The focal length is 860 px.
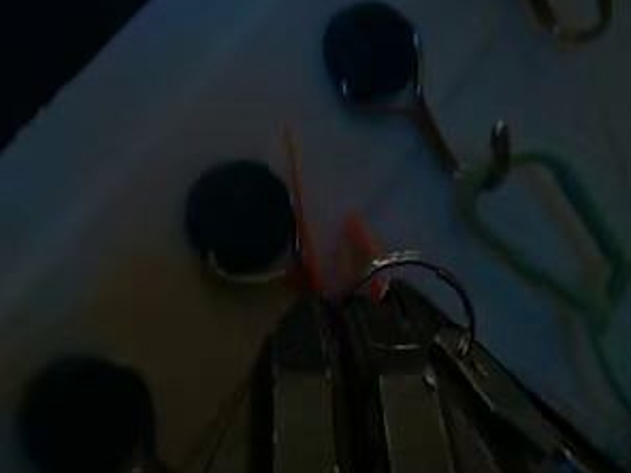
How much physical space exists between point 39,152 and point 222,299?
3.5 centimetres

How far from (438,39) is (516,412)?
0.255 ft

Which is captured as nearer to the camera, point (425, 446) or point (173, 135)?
point (425, 446)

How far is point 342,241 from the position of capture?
0.471ft

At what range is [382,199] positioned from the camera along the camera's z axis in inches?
5.83

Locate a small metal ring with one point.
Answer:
(414,282)

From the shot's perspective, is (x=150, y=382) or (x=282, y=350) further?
(x=150, y=382)

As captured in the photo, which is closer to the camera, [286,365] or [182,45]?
[286,365]

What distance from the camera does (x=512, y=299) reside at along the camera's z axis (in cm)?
15.7

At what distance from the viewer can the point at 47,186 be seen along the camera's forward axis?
4.91 inches

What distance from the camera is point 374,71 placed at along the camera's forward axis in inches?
5.86

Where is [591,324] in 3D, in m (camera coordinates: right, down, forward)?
(0.051, 0.016, 0.163)

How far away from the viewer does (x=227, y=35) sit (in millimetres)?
140

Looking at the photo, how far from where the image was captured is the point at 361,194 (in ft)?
0.480

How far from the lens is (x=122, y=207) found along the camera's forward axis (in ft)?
0.421

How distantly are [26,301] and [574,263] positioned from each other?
100mm

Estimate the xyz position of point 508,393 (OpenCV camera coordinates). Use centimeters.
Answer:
(2.4, 1.9, 10.7)
